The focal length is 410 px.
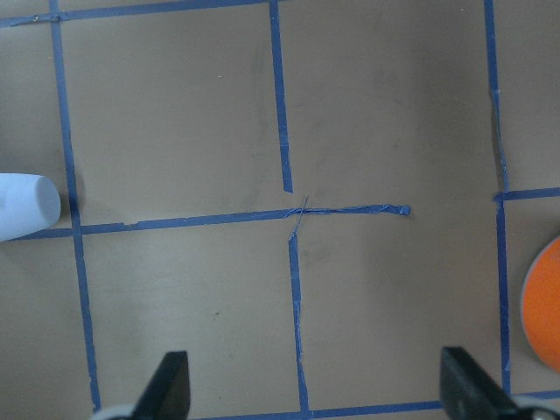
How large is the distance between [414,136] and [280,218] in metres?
0.174

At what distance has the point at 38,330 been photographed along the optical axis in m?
0.465

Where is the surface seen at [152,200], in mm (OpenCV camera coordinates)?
(-144, -12, 457)

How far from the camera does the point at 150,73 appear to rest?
1.473 feet

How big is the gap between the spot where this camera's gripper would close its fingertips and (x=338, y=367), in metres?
0.331

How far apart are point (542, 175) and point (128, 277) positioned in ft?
1.574

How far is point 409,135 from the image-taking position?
1.479 feet

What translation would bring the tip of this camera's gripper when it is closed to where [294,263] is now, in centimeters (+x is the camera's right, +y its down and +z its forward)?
(0.3, 0.1, 29.8)

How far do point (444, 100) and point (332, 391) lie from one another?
35.2 centimetres

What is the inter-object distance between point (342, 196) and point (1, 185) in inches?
13.97

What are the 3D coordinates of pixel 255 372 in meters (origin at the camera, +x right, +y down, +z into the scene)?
(-0.030, 0.184, 0.465)

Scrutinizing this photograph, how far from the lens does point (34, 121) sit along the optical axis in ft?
1.488

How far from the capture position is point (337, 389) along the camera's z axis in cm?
46.6

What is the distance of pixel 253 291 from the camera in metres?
0.461

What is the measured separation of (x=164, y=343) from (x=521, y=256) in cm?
41.6

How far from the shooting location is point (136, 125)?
1.484 feet

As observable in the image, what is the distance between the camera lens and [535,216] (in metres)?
0.454

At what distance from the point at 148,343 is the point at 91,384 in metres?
0.083

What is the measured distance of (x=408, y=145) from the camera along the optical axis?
0.452m

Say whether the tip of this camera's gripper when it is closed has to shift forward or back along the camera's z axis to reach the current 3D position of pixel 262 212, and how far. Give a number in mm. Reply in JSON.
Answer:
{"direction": "forward", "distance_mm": 296}

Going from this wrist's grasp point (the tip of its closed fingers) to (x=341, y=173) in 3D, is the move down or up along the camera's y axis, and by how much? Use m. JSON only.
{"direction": "up", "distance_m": 0.100}

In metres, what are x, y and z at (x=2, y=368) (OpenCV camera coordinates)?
(-0.323, 0.182, 0.467)
